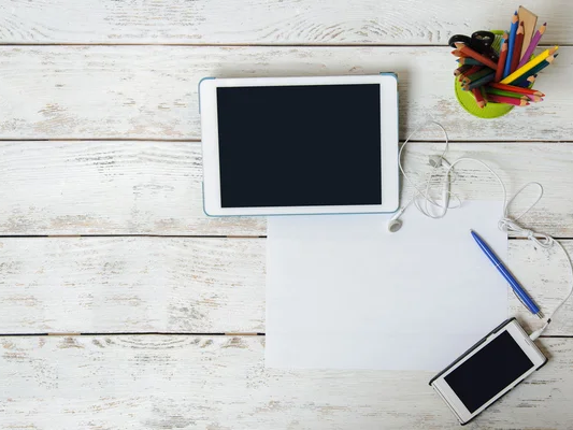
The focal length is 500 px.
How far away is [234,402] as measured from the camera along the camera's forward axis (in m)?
0.76

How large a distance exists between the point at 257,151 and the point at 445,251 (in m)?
0.31

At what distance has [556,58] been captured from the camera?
2.38 ft

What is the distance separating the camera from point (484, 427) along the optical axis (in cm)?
74

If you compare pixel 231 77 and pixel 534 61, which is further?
pixel 231 77

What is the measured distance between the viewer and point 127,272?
76 centimetres

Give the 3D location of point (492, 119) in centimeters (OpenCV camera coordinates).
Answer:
(30, -14, 73)

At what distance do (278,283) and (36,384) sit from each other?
40 cm

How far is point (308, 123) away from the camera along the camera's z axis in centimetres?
71

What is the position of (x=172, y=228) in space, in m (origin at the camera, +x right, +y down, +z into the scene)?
(-0.17, 0.02, 0.76)

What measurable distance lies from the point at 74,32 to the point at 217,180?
0.31 meters

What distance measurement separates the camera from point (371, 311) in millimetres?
743

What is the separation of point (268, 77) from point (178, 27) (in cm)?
16

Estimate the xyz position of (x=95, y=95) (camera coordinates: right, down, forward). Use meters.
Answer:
(-0.29, -0.18, 0.76)

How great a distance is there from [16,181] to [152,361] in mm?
340

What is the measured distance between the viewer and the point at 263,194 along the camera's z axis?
2.35 ft

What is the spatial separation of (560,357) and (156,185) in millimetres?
652

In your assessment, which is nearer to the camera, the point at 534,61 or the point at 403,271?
the point at 534,61

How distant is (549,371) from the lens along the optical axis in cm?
74

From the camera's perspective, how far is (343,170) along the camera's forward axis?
0.71m
